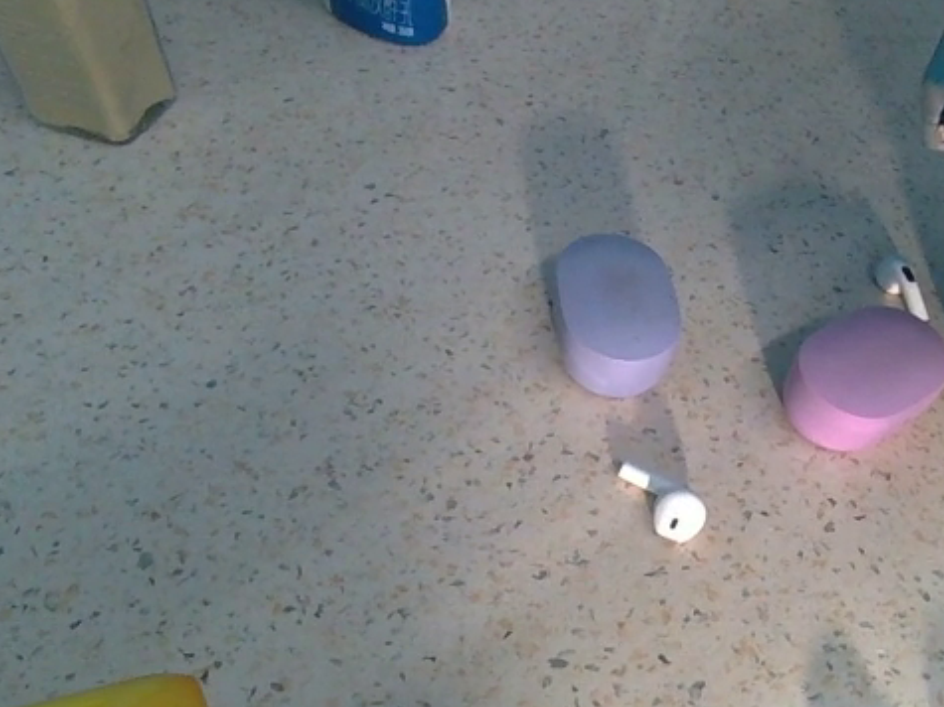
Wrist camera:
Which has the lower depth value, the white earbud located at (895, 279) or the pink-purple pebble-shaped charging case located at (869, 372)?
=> pink-purple pebble-shaped charging case
